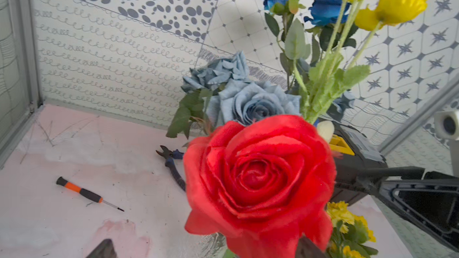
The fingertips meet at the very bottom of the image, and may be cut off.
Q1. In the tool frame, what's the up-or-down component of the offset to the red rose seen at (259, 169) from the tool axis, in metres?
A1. up by 0.015

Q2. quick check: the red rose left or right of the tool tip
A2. right

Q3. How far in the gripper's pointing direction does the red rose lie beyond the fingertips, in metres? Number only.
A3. 0.033

